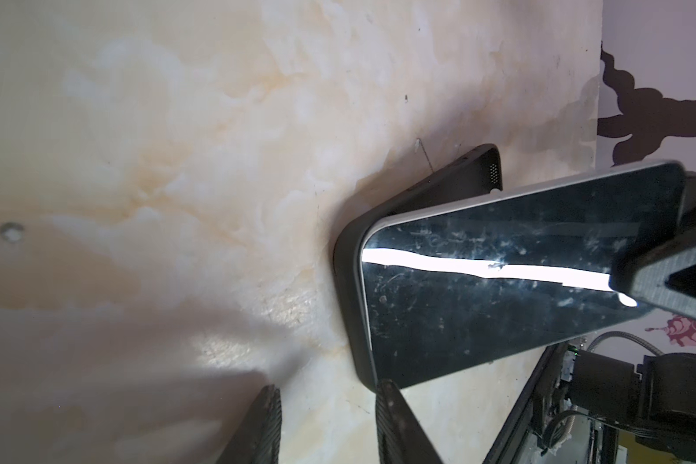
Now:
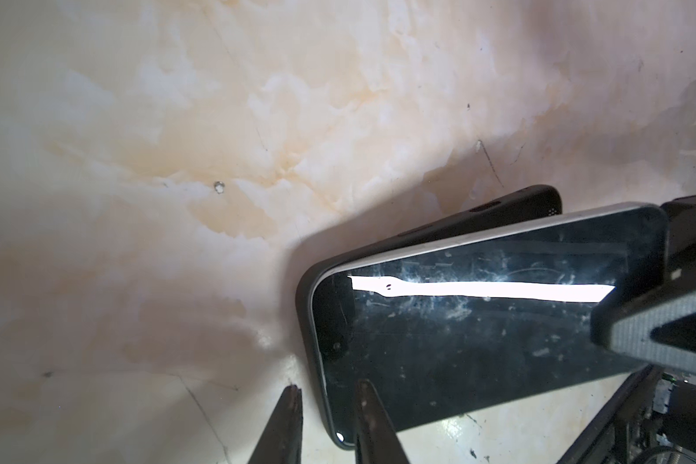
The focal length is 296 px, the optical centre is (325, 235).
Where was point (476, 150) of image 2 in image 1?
[414, 150]
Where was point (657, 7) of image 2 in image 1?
[571, 4]
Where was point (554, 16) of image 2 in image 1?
[491, 0]
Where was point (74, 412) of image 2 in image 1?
out of view
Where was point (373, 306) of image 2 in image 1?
moved
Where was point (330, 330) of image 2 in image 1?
moved
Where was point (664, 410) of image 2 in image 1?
[570, 378]
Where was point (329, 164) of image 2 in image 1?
[225, 178]
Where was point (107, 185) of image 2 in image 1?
out of view
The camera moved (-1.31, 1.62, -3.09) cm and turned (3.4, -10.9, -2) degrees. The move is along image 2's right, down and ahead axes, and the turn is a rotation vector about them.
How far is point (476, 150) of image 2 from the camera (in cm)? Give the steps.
Match in image 1: (414, 150)
Lens distortion: small
With the camera's turn undone = (414, 150) rotated by (-3.4, 10.9, 2) degrees = (481, 167)
Parallax in y = 167 - 150 = 17 px
Pixels from centre = 167 - 235 = -68 px
Depth = (focal length * move down - pixels from centre * move ahead) / parallax = (296 * 1.62 - (-68) * (-3.09)) / 17 = (479.52 - 210.12) / 17 = 269.4 / 17 = 15.8 cm
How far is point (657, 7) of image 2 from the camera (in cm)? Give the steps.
Match in image 1: (571, 4)
Lens distortion: small, but non-square pixels can throw off triangulation
Estimated depth ~ 30.9 cm
